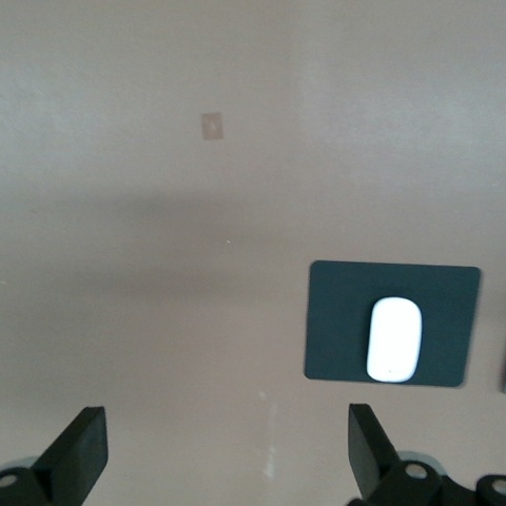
- width check, the mouse vs 1.2 in: is it wider
True or false?
- True
- At what distance from the camera does the mouse appear? I need it in inches.
- I'd estimate 19.6 in.
